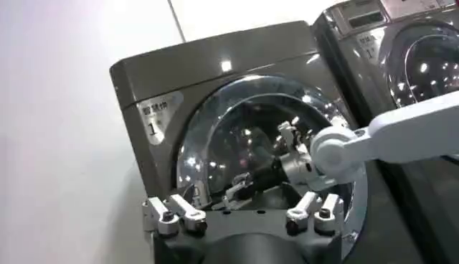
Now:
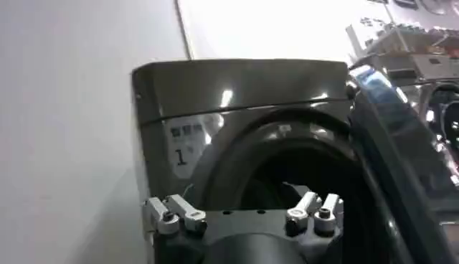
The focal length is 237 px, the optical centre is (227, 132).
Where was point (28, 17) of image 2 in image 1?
[18, 22]
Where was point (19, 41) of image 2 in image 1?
[16, 47]
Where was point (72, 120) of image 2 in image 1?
[74, 111]
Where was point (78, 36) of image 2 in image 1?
[66, 33]
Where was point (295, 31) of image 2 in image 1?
out of view
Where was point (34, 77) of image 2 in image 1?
[36, 78]
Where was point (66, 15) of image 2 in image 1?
[51, 14]
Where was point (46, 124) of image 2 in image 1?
[54, 117]
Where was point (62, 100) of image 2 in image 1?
[63, 94]
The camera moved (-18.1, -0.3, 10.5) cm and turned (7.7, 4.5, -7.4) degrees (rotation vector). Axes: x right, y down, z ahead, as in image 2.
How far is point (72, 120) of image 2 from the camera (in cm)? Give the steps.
In image 1: (74, 111)
Lens distortion: small
Corrected for the turn = (74, 111) rotated by (-7.7, -4.5, 7.4) degrees = (50, 121)
Disparity in x = 50 - 72 = -22 px
Pixels from centre = 50 - 227 = -177 px
Depth = (focal length * move right - pixels from centre * move ahead) / disparity = (237 * (-18.1) - (-177) * 10.5) / (-22) = (-4289.7 - (-1858.5)) / (-22) = -2431.2 / (-22) = 110.5 cm
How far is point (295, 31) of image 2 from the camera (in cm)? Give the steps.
In image 1: out of view, so can't triangulate
Depth by eye ~ 189.6 cm
